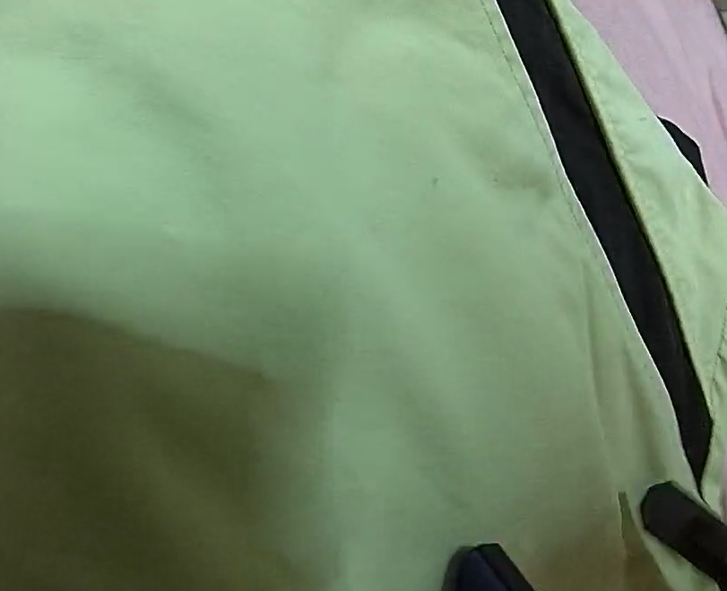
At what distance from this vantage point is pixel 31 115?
97 mm

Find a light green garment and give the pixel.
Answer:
(234, 193)

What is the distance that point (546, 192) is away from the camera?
0.19 meters

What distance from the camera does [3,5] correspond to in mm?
96

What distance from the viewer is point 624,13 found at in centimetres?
33.1
